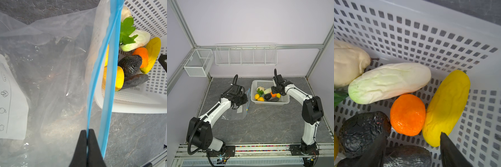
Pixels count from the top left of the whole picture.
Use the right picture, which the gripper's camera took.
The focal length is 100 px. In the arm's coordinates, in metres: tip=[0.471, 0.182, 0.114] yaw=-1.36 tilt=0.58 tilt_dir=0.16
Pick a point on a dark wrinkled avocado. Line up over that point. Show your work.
Dark wrinkled avocado: at (364, 132)
Spot straight below the gripper: (410, 124)
Gap right in the image ≈ -0.061 m
Gap up in the image ≈ -0.006 m
Image right, in the arm's axes = (cos(yaw), sin(yaw)) = (cos(-1.36), sin(-1.36)) = (0.209, -0.978)
Image up, in the arm's axes = (-sin(yaw), cos(yaw)) = (0.978, 0.209)
Move = gap right × image right + gap up × image up = -0.061 × (0.209, -0.978) + (-0.006) × (0.978, 0.209) = (-0.019, 0.058) m
Target = tip + move = (0.471, 0.182) + (-0.019, 0.058) = (0.452, 0.240) m
Length of the move = √((-0.019)² + 0.058²) = 0.061 m
Already lined up (within 0.02 m)? 0.061 ≥ 0.02, so no
